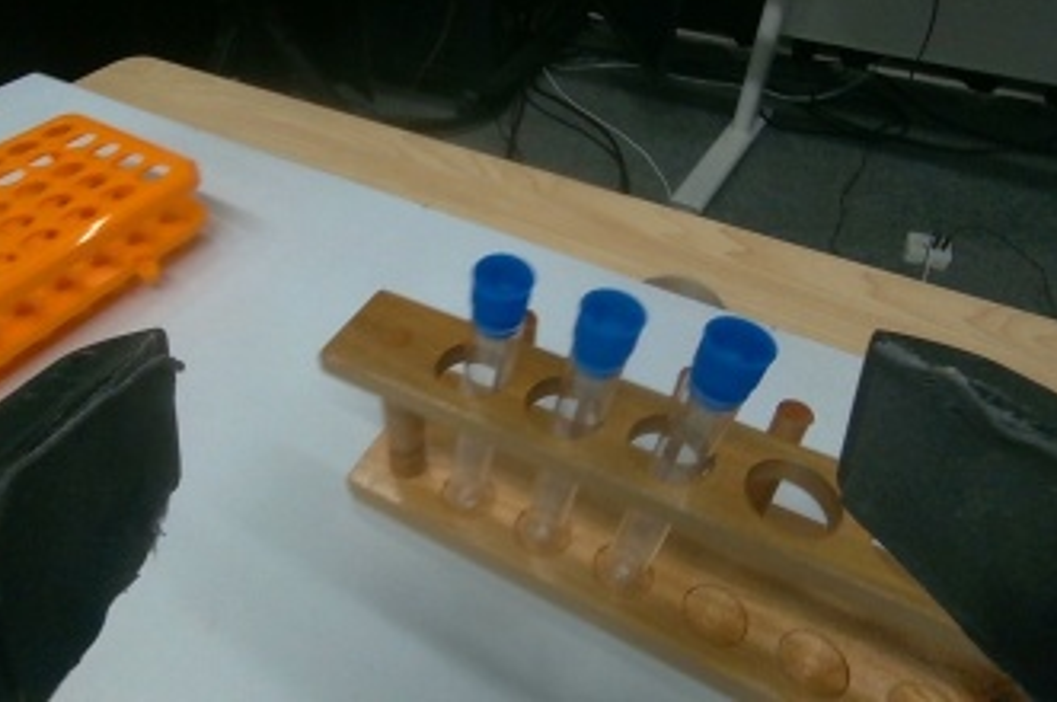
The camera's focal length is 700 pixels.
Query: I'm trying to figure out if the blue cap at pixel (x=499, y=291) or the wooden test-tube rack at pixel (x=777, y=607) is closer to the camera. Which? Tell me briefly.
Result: Closer: the blue cap
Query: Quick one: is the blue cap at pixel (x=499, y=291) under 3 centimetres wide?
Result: Yes
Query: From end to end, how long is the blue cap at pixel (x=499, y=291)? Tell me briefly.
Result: It's about 2.2 centimetres long.
